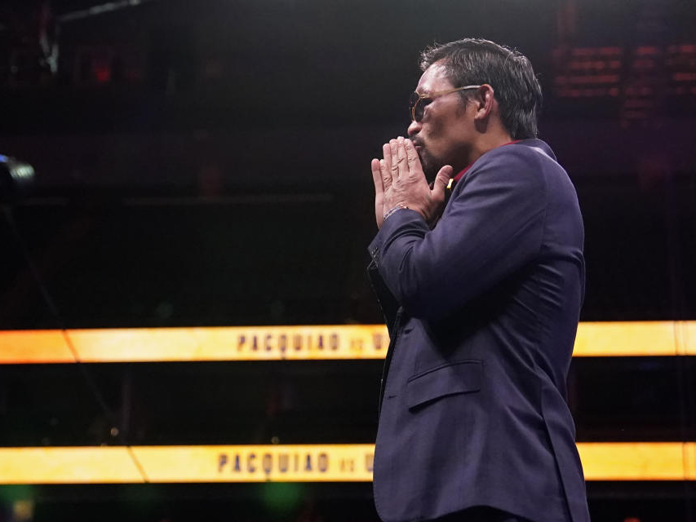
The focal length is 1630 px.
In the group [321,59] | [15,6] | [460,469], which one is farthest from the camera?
[321,59]

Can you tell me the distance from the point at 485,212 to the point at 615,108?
912 cm

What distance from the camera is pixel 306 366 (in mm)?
11757

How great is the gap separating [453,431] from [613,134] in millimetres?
9950

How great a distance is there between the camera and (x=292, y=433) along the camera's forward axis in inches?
450

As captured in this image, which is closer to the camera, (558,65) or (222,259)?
(558,65)

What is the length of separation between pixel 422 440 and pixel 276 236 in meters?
10.8

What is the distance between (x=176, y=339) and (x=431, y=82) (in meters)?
8.84

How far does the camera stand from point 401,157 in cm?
300

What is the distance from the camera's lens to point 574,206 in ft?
9.00

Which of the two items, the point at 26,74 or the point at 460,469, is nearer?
the point at 460,469

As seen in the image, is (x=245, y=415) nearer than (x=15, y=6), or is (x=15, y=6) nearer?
(x=15, y=6)

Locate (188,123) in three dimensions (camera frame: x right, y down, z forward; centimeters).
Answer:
(-124, -107, 1261)

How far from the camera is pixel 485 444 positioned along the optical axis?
7.70 ft

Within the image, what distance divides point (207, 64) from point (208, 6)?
93cm

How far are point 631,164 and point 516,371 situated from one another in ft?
32.7

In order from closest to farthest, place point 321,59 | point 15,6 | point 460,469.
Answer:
point 460,469 < point 15,6 < point 321,59

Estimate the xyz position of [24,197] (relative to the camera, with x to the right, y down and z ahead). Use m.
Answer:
(-2.02, -0.39, 10.15)

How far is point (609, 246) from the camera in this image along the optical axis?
12.3 m

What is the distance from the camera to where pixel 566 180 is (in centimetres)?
278

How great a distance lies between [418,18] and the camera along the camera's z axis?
33.7 ft

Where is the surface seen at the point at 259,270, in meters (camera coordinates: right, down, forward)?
(-0.70, 0.07, 12.95)

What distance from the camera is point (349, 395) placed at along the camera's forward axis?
12258 mm
